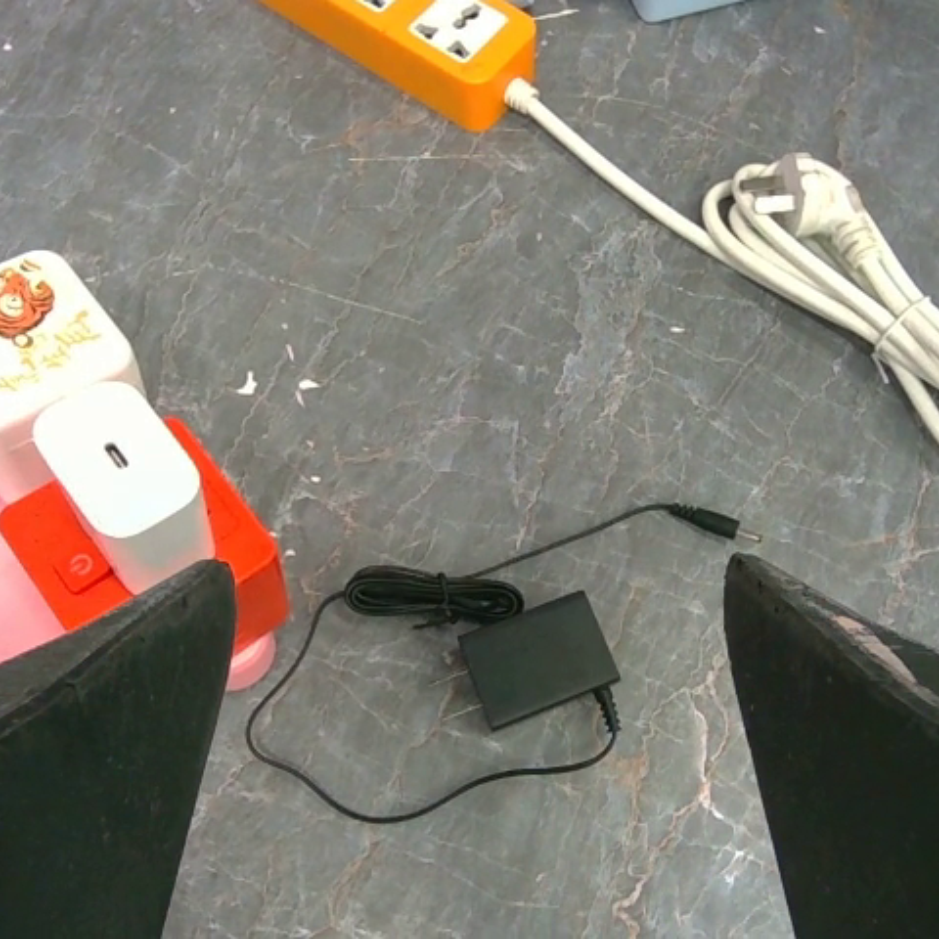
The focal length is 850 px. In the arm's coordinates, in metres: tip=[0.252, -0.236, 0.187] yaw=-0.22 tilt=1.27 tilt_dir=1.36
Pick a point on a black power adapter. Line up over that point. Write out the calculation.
Black power adapter: pixel (538, 656)
Spot straight below the gripper: (492, 691)
Gap right in the picture: about 0.016 m
Gap up in the picture: about 0.012 m
Picture right, in the arm's axes = (cos(yaw), sin(yaw)) = (cos(-0.22), sin(-0.22)) = (0.976, -0.218)
Picture up, in the arm's axes = (-sin(yaw), cos(yaw)) = (0.218, 0.976)
Move = gap right * picture right + gap up * picture up = 0.016 * (0.976, -0.218) + 0.012 * (0.218, 0.976) = (0.018, 0.008) m
Goal = tip + move = (0.252, -0.236) + (0.018, 0.008) = (0.270, -0.228) m
Distance to move = sqrt(0.018^2 + 0.008^2) = 0.01970 m
Lined up before the move (within 0.02 m)? 0.01970 < 0.02, so yes
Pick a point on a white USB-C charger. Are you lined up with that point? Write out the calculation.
White USB-C charger: pixel (120, 460)
Spot straight below the gripper: (492, 691)
Gap right in the picture: about -0.088 m
Gap up in the picture: about 0.041 m
Picture right, in the arm's axes = (cos(yaw), sin(yaw)) = (cos(-0.22), sin(-0.22)) = (0.976, -0.218)
Picture up, in the arm's axes = (-sin(yaw), cos(yaw)) = (0.218, 0.976)
Move = gap right * picture right + gap up * picture up = -0.088 * (0.976, -0.218) + 0.041 * (0.218, 0.976) = (-0.077, 0.059) m
Goal = tip + move = (0.252, -0.236) + (-0.077, 0.059) = (0.175, -0.177) m
Distance to move = sqrt((-0.077)^2 + 0.059^2) = 0.097 m
Lined up (within 0.02 m)? 0.097 >= 0.02, so no
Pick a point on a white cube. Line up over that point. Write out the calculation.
White cube: pixel (16, 353)
Spot straight below the gripper: (492, 691)
Gap right in the picture: about -0.146 m
Gap up in the picture: about 0.093 m
Picture right, in the arm's axes = (cos(yaw), sin(yaw)) = (cos(-0.22), sin(-0.22)) = (0.976, -0.218)
Picture up, in the arm's axes = (-sin(yaw), cos(yaw)) = (0.218, 0.976)
Move = gap right * picture right + gap up * picture up = -0.146 * (0.976, -0.218) + 0.093 * (0.218, 0.976) = (-0.122, 0.123) m
Goal = tip + move = (0.252, -0.236) + (-0.122, 0.123) = (0.130, -0.113) m
Distance to move = sqrt((-0.122)^2 + 0.123^2) = 0.173 m
Lined up before the move (within 0.02 m)? 0.173 >= 0.02, so no
